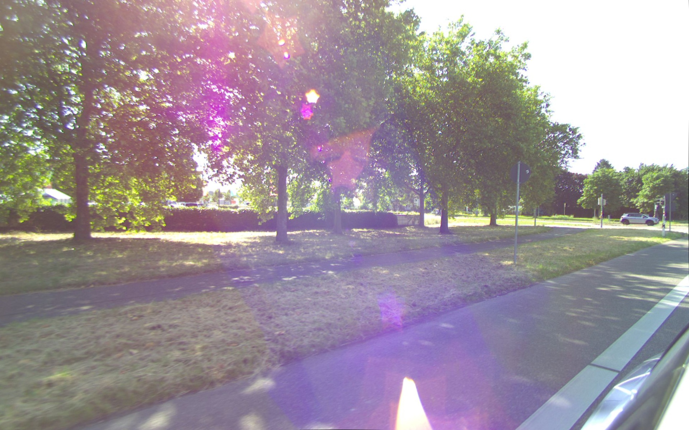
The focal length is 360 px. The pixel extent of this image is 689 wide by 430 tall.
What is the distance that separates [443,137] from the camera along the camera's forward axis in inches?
847

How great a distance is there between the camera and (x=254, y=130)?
1056 cm

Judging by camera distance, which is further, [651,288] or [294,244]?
[294,244]

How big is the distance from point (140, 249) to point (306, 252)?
20.8ft

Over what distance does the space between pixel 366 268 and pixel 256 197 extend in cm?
1775

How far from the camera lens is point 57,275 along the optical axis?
26.3 ft

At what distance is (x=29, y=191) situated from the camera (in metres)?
19.1

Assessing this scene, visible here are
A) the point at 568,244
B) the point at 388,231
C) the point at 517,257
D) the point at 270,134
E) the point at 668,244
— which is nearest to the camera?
the point at 517,257

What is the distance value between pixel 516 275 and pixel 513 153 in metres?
14.0

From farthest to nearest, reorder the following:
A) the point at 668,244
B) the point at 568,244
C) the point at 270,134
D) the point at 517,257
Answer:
the point at 668,244 > the point at 568,244 > the point at 270,134 > the point at 517,257

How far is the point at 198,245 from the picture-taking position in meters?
15.7

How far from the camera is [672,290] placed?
6971 millimetres

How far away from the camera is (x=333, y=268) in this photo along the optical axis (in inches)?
384

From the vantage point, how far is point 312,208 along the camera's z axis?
32434 millimetres

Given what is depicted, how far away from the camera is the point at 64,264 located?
9.49 m

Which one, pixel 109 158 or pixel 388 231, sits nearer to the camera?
pixel 109 158

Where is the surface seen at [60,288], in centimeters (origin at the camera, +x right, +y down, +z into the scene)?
(-555, 148, 707)

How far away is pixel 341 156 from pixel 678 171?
96.7m

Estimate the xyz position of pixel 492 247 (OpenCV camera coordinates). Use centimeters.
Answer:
(675, 156, 1571)

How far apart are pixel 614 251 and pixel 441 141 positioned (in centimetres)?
1439

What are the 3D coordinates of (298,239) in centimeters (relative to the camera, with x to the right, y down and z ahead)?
(-246, 160, 2109)

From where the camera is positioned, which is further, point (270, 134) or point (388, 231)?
point (388, 231)

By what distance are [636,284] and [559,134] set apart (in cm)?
3289
